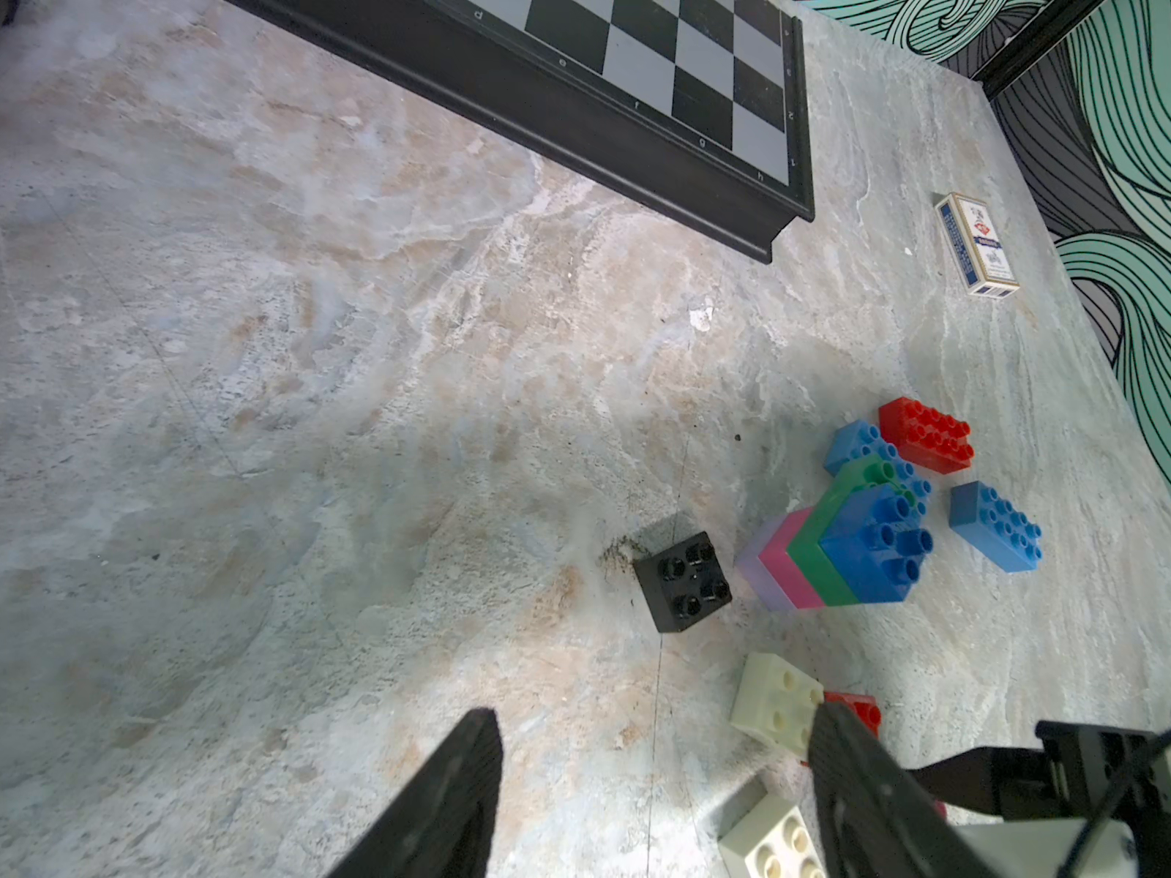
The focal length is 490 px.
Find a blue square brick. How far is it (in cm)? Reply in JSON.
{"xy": [997, 528], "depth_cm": 32.8}
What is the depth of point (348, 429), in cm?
18.8
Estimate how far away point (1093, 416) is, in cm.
49.8
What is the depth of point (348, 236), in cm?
20.9
